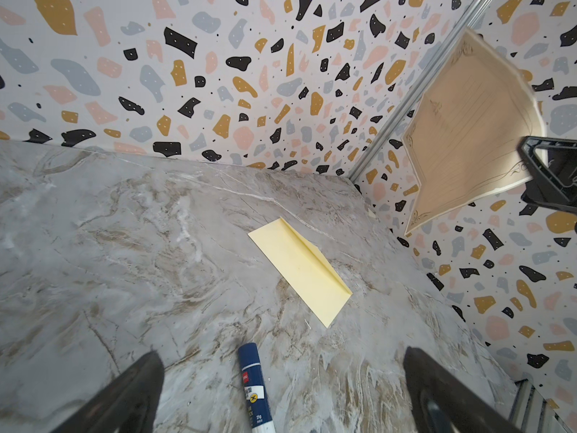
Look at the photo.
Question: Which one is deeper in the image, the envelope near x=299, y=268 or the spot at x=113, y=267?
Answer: the envelope near x=299, y=268

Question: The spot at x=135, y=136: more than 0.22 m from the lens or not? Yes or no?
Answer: yes

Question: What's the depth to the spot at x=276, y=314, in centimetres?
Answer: 38.7 cm

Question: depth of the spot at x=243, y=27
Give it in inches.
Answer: 17.7 in

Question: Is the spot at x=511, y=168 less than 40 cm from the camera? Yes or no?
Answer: yes

